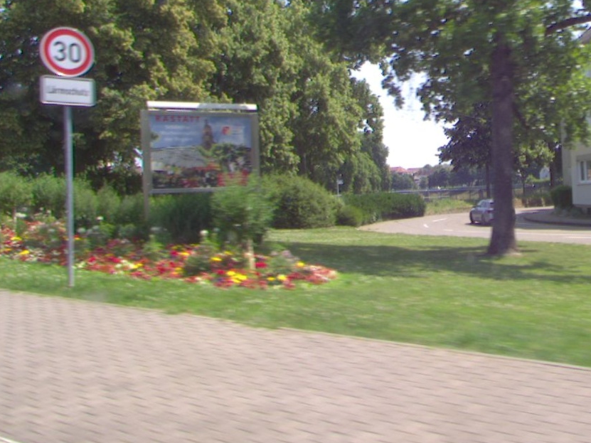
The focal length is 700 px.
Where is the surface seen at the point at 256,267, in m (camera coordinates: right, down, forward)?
(-0.51, 0.62, 10.51)

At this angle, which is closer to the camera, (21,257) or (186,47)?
(21,257)

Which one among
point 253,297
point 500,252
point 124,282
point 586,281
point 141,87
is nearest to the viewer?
point 253,297

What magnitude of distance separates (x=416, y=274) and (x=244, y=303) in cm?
477

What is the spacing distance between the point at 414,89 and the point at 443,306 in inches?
449

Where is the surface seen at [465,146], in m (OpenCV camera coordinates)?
(14.71, -6.29, 59.12)

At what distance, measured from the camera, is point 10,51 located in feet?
108

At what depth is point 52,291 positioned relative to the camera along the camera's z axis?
9.53 metres

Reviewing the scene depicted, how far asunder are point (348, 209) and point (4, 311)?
1227 inches

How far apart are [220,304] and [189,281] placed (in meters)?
2.06

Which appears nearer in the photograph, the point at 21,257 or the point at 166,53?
the point at 21,257

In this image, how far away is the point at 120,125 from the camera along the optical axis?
28.3m

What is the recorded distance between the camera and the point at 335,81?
40.7 m

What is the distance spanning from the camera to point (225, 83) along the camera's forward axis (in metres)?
35.2

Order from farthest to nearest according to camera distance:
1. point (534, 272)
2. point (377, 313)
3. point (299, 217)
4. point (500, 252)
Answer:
1. point (299, 217)
2. point (500, 252)
3. point (534, 272)
4. point (377, 313)

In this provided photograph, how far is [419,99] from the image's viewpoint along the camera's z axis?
781 inches

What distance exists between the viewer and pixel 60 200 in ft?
75.0

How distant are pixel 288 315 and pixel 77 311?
2319mm

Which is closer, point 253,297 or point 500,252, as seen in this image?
point 253,297

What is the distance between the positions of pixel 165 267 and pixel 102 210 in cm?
798

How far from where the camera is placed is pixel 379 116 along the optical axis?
52106 mm

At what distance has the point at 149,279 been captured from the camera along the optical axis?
33.1 ft

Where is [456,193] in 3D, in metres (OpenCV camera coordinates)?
(14.47, -2.44, 61.31)
